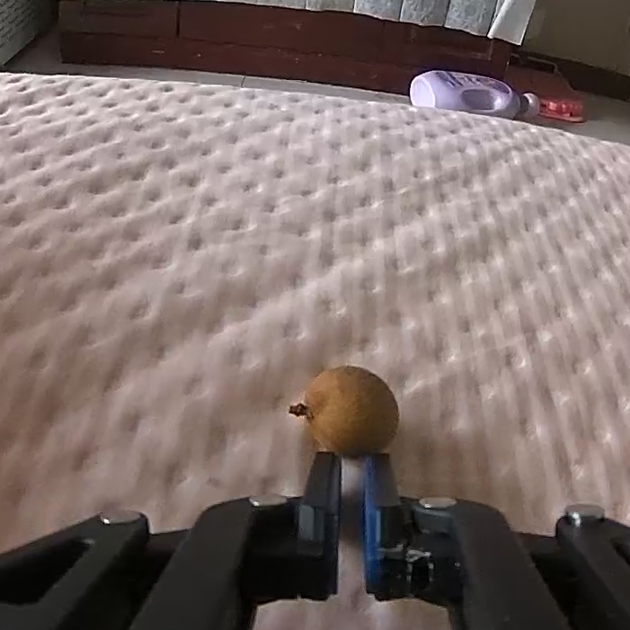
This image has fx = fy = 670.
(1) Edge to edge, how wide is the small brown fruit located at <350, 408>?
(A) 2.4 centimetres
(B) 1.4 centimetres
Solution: (A) 2.4 centimetres
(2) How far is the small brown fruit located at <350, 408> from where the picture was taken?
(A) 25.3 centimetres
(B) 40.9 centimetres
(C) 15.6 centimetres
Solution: (C) 15.6 centimetres
